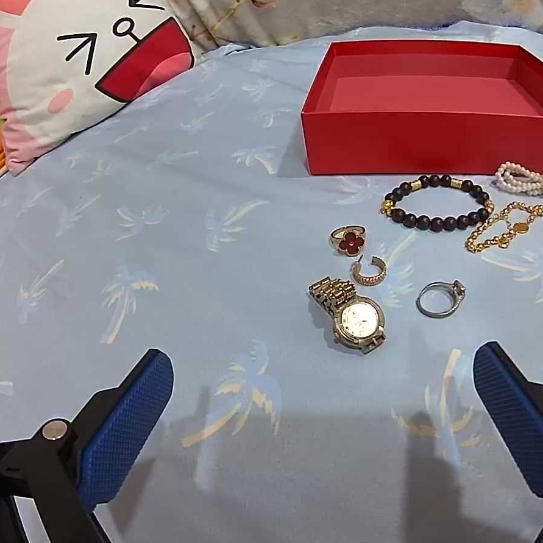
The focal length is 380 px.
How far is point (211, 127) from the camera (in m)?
0.374
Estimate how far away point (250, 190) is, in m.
0.268
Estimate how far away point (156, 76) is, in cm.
50.0
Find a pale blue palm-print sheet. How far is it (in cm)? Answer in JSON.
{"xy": [311, 485], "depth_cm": 11.7}
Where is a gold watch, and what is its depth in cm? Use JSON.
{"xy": [358, 317], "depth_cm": 16.2}
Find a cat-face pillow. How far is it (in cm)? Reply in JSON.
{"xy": [70, 42], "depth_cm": 39.1}
